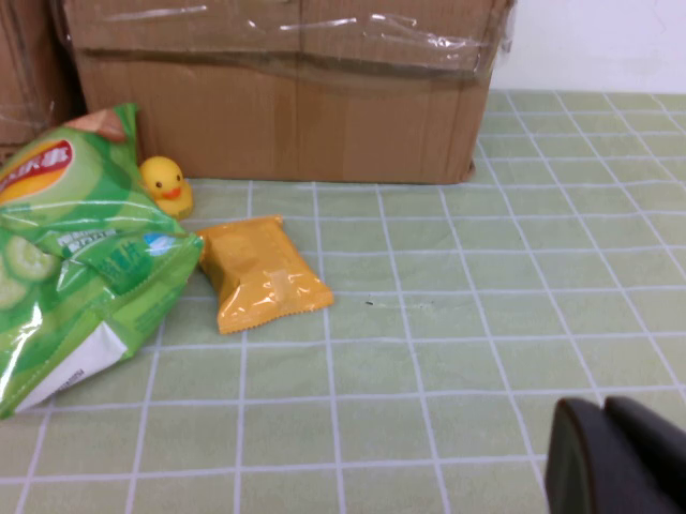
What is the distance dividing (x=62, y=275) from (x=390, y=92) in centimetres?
24.5

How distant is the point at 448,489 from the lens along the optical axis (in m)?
0.310

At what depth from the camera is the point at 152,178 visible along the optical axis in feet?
1.402

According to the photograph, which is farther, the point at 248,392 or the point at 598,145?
the point at 598,145

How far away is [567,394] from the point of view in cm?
35.8

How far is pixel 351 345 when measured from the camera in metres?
0.375

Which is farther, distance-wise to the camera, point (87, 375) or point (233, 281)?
point (233, 281)

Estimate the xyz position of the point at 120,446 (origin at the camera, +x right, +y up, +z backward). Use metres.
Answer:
(-0.107, -0.085, -0.318)

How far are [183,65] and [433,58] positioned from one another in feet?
0.536

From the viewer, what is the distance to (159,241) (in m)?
0.318

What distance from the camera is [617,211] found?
0.494 meters

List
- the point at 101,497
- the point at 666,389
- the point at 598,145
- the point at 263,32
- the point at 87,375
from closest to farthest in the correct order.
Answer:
1. the point at 101,497
2. the point at 87,375
3. the point at 666,389
4. the point at 263,32
5. the point at 598,145

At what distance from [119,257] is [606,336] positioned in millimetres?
280

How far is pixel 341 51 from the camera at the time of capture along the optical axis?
16.50 inches

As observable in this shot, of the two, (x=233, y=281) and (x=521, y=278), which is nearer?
(x=233, y=281)

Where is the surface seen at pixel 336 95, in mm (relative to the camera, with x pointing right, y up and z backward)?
(-4, 121, -447)

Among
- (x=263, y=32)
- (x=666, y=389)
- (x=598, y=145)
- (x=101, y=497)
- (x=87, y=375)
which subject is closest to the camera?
(x=101, y=497)

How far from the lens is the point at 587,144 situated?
569 millimetres

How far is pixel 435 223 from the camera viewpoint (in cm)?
46.9

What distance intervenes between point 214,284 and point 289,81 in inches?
5.86

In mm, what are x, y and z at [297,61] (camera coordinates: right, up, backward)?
(-29, 138, -427)

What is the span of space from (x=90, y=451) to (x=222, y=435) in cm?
6.2

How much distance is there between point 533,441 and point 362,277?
14.6cm
